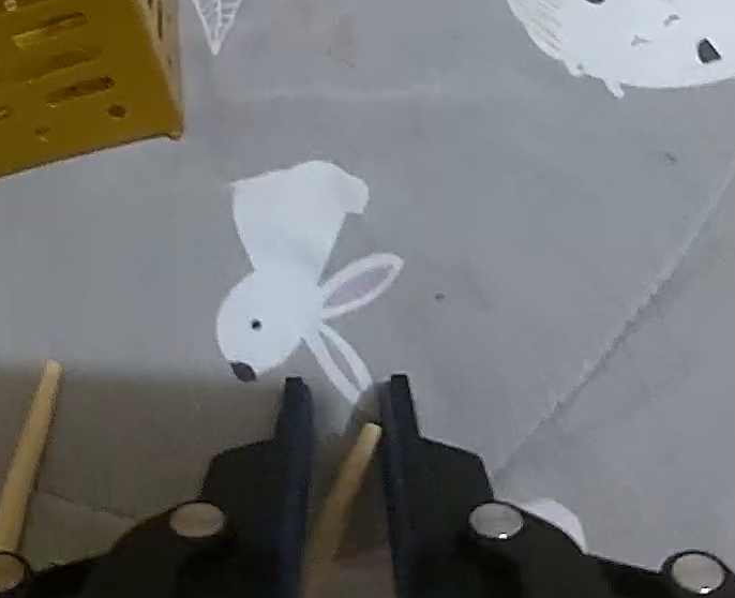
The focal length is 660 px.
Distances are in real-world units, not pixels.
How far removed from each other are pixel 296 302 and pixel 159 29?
0.085m

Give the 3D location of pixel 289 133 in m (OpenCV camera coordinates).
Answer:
(-0.020, -0.043, 0.168)

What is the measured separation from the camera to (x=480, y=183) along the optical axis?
15.8cm

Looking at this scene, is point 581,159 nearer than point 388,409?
No

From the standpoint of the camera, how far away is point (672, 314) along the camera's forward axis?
13.8cm

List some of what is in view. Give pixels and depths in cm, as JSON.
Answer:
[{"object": "chopstick", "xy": [345, 489], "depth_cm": 12.5}, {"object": "grey tablecloth", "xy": [554, 217], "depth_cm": 15.2}]

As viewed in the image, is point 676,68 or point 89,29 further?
point 676,68

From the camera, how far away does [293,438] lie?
106 mm

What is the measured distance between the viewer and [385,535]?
0.395 ft

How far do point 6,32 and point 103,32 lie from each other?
2.5cm

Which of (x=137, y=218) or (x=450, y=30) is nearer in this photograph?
(x=137, y=218)

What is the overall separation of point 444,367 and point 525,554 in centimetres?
6.2

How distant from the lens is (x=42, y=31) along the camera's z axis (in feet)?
0.450

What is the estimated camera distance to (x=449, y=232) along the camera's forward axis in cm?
15.1

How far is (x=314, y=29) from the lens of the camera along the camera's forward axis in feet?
0.617

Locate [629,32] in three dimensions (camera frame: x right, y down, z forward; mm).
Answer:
(83, -81, 183)

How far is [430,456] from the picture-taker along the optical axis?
10.2 centimetres

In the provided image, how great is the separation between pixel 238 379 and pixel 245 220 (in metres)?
0.041
